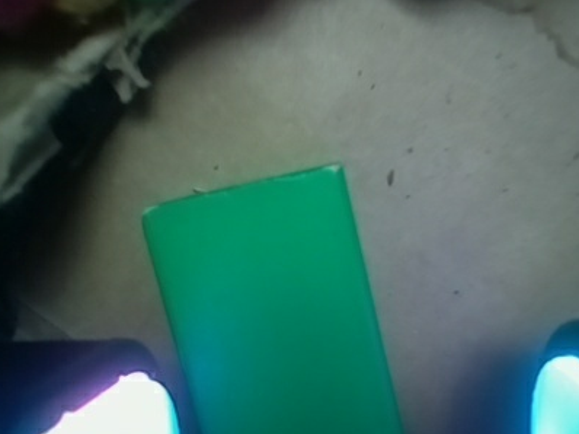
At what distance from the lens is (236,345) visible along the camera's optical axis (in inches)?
3.78

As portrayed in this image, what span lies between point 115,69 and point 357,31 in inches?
2.06

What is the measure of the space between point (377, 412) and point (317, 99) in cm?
6.8

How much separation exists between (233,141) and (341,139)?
24 mm

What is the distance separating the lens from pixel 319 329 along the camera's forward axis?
0.095 metres

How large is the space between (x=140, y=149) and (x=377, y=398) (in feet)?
0.243

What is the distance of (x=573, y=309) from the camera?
106 mm

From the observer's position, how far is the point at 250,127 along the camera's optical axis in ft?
0.357

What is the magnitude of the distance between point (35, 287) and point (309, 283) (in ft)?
0.212

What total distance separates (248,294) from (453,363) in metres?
0.051

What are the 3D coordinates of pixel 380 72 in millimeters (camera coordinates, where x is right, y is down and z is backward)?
(20, -33, -107)

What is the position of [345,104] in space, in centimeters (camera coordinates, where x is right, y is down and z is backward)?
(1.3, -2.5, -10.8)

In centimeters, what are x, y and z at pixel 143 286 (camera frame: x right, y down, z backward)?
(-3.3, 1.6, -11.1)

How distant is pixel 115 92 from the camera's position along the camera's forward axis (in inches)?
3.93

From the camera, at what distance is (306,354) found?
0.095 m

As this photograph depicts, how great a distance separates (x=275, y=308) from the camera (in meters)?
0.095

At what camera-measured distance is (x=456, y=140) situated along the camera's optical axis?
4.20 inches

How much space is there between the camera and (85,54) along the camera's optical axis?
8.6 cm
